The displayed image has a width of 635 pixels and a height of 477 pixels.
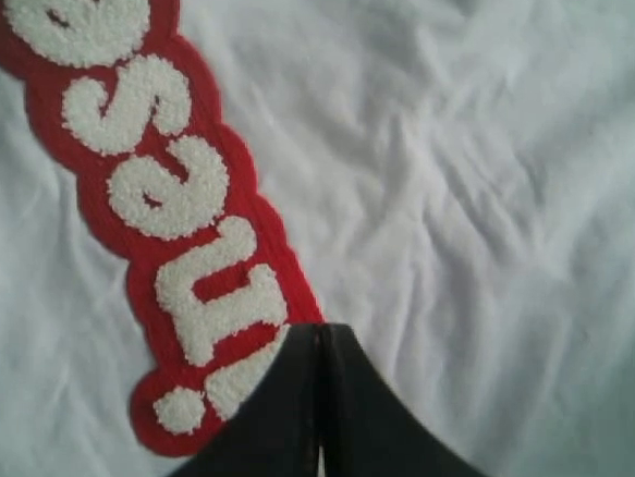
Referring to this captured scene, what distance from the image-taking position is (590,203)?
25.4cm

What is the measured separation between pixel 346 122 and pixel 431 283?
0.081 m

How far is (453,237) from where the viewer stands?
242 millimetres

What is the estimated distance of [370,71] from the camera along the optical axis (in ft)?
0.751

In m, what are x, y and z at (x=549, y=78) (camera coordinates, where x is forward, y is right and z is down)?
(0.247, 0.107, -0.074)

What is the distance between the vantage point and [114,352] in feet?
0.706

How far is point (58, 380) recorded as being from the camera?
212mm

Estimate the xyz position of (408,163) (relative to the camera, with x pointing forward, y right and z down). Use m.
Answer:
(0.236, 0.040, -0.033)

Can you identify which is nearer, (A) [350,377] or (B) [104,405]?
(A) [350,377]

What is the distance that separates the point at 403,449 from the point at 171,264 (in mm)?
162

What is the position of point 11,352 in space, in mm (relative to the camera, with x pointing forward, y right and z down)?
(207, -116, 43)

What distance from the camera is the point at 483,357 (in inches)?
9.76

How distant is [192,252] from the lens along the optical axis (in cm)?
21.8

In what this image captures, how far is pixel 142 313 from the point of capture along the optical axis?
8.52 inches

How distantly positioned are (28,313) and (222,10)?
14.0 centimetres

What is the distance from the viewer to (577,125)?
9.90 inches

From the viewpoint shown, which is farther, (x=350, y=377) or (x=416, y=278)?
(x=416, y=278)

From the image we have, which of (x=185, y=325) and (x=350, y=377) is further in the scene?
(x=185, y=325)

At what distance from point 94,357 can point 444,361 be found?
149 millimetres

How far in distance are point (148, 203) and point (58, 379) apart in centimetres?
7.6

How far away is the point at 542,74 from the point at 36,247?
228 millimetres
